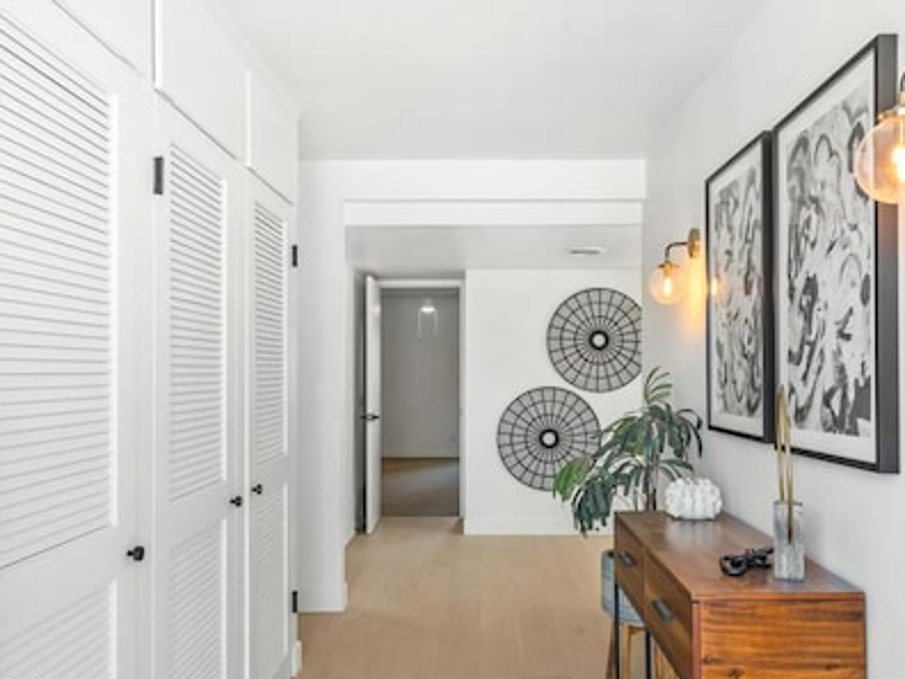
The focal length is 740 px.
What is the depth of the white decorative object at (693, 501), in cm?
262.4
